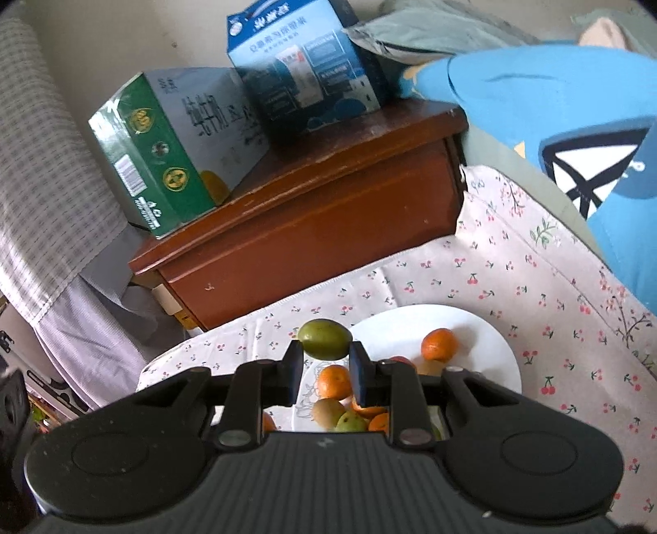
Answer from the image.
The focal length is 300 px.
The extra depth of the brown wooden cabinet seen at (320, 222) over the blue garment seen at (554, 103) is 23.5 cm.
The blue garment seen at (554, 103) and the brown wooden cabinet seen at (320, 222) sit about 28.9 cm from each other.
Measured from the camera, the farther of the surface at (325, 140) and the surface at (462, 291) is the surface at (325, 140).
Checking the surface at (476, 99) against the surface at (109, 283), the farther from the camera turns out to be the surface at (109, 283).
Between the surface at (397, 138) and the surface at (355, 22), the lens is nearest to the surface at (397, 138).
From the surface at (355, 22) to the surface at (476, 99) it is 32.1 cm.
